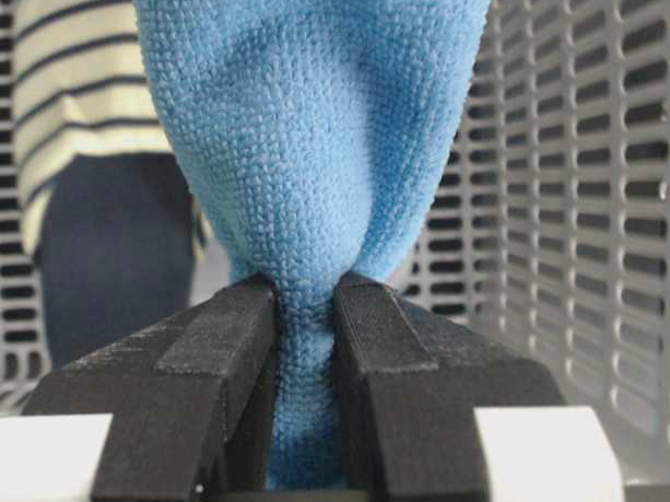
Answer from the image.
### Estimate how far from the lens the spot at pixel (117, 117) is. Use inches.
12.2

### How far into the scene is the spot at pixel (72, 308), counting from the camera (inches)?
13.3

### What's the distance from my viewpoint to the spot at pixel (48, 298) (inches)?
13.3

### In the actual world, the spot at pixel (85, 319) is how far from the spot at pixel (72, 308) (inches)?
0.3

